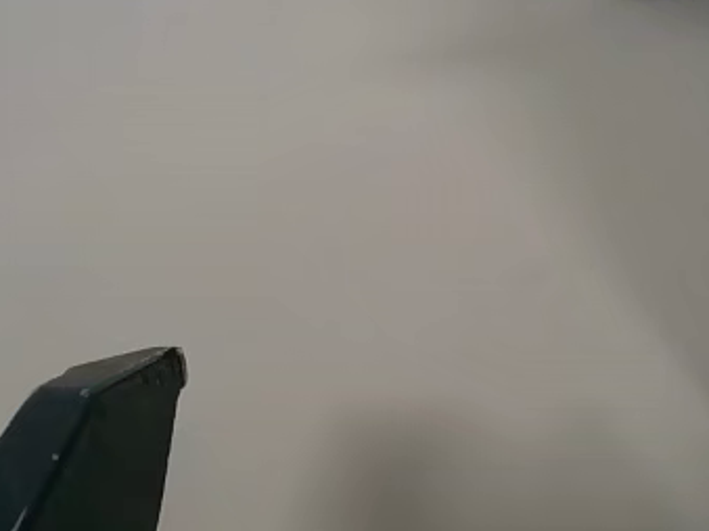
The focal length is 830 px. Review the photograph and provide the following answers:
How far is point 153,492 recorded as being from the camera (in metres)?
0.088

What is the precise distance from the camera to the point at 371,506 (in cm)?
12.9

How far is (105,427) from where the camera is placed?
0.076m

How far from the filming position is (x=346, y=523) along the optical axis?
0.127m
